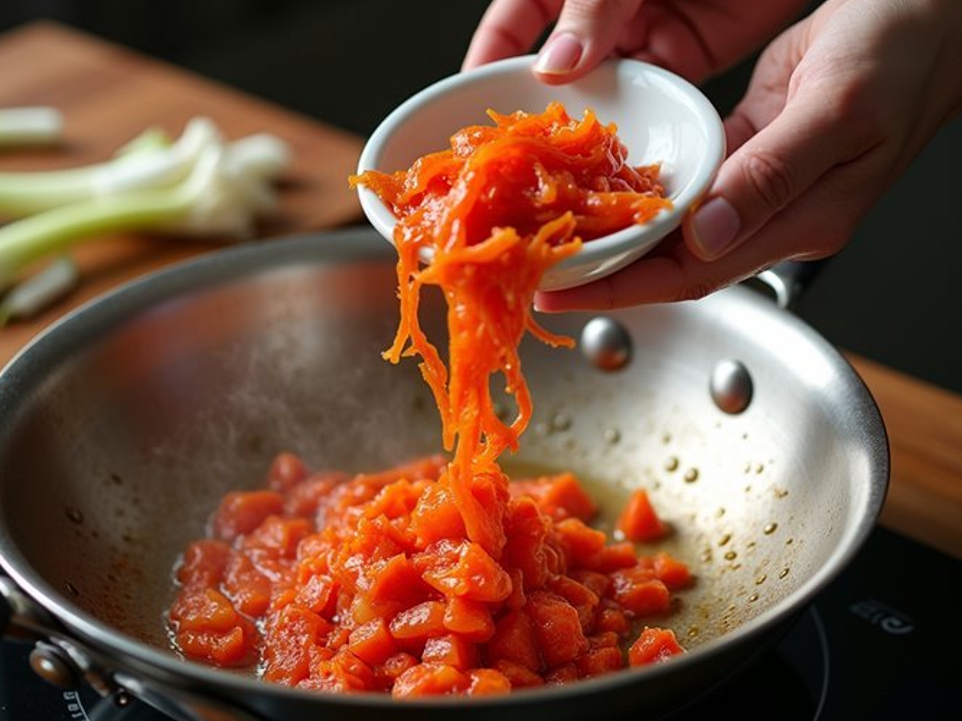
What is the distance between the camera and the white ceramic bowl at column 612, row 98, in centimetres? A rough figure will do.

Its depth is about 71 centimetres.

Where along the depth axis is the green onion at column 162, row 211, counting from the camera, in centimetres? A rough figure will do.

That's 90 centimetres.

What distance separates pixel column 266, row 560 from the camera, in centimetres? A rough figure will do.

72 centimetres.

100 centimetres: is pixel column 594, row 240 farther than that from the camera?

no

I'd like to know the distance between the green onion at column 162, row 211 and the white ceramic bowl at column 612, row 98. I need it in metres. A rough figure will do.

Approximately 0.26 metres.

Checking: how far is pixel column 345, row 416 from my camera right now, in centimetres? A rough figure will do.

It's roughly 79 centimetres from the lens.

